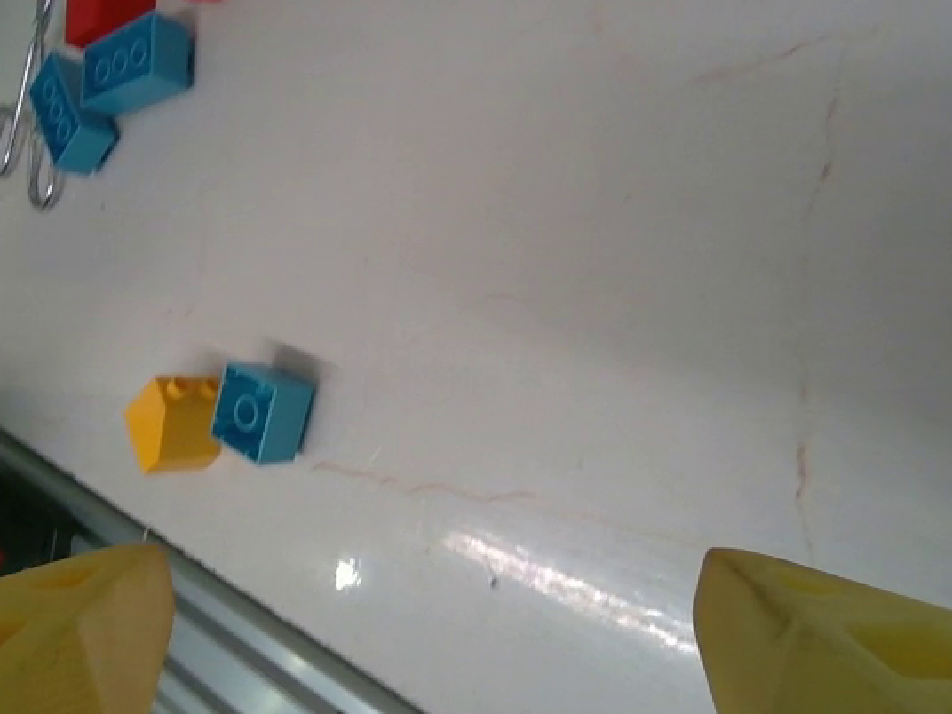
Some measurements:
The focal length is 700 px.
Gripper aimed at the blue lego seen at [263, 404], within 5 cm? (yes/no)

No

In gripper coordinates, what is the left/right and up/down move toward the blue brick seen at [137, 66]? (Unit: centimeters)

Left: 14.1 cm, up: 3.7 cm

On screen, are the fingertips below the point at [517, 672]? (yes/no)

No

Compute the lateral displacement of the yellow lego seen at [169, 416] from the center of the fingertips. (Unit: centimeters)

Left: 10.8 cm

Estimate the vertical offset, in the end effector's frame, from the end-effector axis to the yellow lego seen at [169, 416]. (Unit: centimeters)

Down: 8.7 cm

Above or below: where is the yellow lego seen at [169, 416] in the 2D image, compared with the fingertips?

Above

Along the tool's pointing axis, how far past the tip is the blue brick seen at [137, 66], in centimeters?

28.3 cm

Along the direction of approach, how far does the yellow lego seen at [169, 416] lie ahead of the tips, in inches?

6.7 in

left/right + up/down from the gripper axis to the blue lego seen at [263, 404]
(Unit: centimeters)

Left: 6.5 cm, down: 7.3 cm

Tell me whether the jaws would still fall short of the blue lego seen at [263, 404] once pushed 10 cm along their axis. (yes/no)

Yes

